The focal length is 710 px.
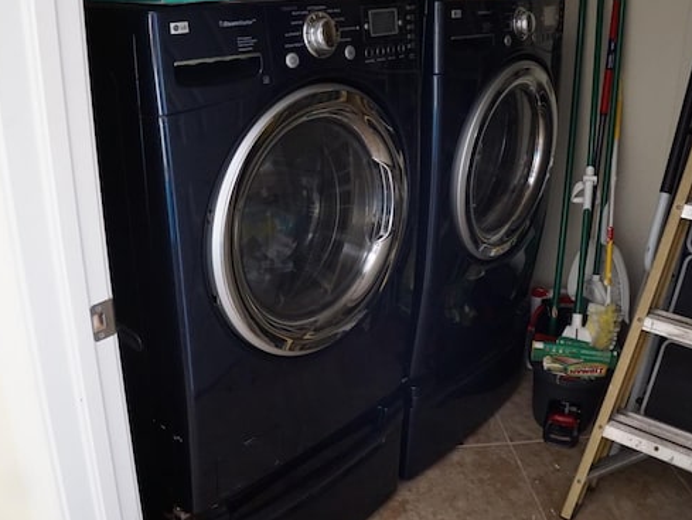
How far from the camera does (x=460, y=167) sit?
1537 millimetres

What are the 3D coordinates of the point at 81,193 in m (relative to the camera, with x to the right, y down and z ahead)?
(-0.30, -0.07, 0.79)

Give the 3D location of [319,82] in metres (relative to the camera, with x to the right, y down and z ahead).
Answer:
(-0.05, -0.30, 1.19)

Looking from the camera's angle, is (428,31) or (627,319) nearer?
(428,31)

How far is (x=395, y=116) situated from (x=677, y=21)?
1080 mm

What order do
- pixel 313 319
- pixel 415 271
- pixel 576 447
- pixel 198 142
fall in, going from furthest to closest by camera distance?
pixel 576 447 → pixel 415 271 → pixel 313 319 → pixel 198 142

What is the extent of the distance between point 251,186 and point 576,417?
1242mm

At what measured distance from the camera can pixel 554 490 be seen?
1.84 metres

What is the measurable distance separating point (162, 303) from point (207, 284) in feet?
0.28

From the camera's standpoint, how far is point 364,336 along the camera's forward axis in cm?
150

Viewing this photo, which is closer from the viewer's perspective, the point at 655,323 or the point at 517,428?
the point at 655,323

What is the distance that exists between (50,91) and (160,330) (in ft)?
1.78

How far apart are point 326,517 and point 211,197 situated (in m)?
0.83

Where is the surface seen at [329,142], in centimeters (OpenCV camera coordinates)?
(-3, -22, 131)

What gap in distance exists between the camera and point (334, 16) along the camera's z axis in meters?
1.21

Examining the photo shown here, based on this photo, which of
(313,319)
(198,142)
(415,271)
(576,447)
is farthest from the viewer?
(576,447)

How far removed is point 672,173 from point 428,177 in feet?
2.08

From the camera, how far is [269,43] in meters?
1.10

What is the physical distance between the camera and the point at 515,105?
1.78 meters

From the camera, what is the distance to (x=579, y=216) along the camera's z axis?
228 centimetres

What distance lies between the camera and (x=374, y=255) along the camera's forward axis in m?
1.43

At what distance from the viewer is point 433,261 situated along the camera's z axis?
1594 mm
